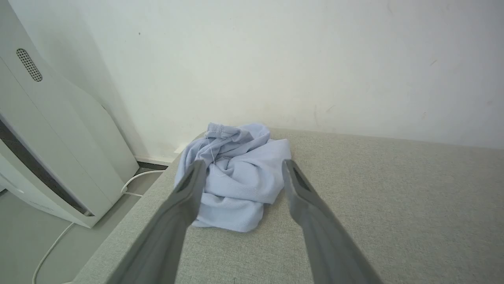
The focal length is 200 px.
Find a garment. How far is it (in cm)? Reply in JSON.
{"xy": [236, 178], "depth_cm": 25.7}
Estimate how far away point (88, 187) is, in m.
0.70
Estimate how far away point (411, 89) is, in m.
0.46
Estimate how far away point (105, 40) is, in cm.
65.0
